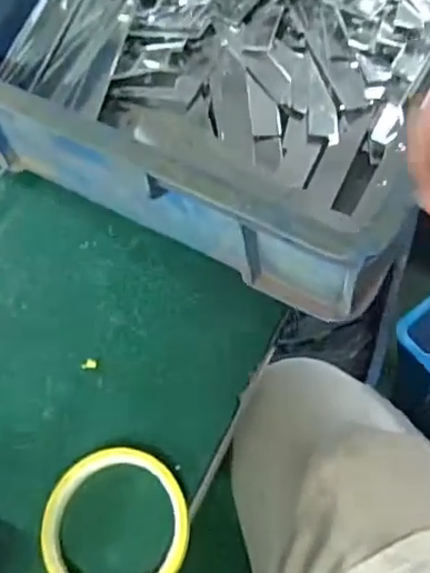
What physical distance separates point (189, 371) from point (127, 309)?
0.07 m

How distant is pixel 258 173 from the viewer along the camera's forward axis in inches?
20.54

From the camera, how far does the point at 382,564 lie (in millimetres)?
481

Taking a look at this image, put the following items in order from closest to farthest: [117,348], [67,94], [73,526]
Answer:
[73,526]
[117,348]
[67,94]

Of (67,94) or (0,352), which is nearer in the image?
(0,352)

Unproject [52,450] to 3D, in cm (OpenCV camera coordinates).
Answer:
(-10.9, 11.1, 45.4)

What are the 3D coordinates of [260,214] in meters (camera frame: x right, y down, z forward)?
(0.027, -0.043, 0.365)

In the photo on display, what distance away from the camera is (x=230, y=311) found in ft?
1.57

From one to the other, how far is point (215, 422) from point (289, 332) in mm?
827

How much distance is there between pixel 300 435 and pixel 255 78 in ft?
1.08

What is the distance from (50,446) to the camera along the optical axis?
1.497 ft

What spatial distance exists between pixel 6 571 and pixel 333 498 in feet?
0.82

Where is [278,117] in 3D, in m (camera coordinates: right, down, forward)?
(0.056, -0.150, 0.542)

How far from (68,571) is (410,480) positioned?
26.4cm

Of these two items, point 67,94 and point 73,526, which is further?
point 67,94

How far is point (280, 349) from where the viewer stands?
128.4cm

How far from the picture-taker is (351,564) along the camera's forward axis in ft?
1.61

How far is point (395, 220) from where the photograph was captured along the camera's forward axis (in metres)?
0.35

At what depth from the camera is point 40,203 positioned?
1.811 feet

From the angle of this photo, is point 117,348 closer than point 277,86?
Yes

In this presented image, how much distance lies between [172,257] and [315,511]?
24.2cm

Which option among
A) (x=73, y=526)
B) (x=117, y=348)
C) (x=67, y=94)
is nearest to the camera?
(x=73, y=526)

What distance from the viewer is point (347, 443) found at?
0.55 m
